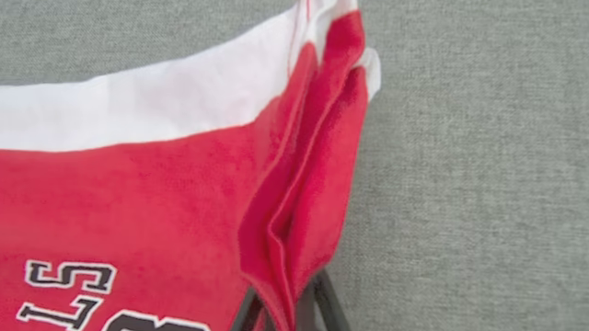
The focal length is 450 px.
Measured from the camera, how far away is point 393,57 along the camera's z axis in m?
0.17

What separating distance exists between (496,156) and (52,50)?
0.17m

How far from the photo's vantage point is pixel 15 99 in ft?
0.56

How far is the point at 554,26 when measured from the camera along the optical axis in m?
0.17

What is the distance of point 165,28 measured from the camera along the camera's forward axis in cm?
18.8

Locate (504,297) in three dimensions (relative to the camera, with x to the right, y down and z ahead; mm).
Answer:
(58, 36, 122)

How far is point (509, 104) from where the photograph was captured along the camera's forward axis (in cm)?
15.3

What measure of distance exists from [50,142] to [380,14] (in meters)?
0.13

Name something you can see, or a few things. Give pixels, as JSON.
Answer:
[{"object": "red cloth", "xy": [293, 235]}]

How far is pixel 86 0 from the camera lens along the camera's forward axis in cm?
20.4

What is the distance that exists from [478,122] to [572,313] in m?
0.06

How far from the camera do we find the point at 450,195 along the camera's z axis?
13.8 centimetres

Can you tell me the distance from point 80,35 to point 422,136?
14.2cm

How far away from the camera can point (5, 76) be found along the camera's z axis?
0.18 m

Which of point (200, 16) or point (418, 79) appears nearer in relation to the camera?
point (418, 79)

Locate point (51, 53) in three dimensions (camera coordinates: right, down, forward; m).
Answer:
(-0.098, -0.045, 0.188)

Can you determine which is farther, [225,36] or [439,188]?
[225,36]
